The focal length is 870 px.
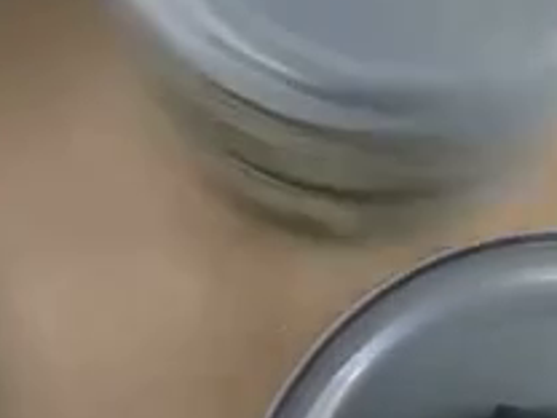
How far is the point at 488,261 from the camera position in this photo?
114mm

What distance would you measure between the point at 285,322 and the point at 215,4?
0.073m

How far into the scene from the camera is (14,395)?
0.160 metres

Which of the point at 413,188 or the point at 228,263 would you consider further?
the point at 228,263

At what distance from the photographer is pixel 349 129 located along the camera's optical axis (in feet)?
0.360

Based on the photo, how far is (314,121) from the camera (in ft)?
0.356

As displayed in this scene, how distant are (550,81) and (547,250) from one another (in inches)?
0.88

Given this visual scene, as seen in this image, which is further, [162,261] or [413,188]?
[162,261]

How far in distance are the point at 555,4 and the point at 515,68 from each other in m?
0.010

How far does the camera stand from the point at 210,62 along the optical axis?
0.107m

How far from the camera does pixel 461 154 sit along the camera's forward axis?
11.9 centimetres

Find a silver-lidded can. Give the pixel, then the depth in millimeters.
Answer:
(526, 392), 111 millimeters

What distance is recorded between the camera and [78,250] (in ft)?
0.544

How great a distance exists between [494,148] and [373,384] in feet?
0.119

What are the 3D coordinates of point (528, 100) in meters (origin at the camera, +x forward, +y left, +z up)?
(0.110, -0.032, 0.014)

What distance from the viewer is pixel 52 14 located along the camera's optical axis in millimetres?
176

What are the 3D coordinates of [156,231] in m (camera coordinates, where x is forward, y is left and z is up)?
(0.167, 0.021, -0.005)
